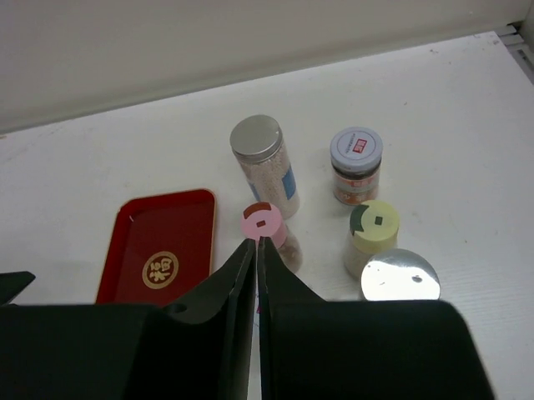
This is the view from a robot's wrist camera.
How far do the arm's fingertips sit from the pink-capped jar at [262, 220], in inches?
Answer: It's 7.9 inches.
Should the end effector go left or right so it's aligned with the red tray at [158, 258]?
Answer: Left!
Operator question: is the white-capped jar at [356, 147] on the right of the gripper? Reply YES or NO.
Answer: YES.
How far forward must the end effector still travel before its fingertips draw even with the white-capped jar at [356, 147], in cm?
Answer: 21.7 centimetres from the fingertips.
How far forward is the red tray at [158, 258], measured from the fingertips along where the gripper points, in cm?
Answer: Approx. 16.5 centimetres.
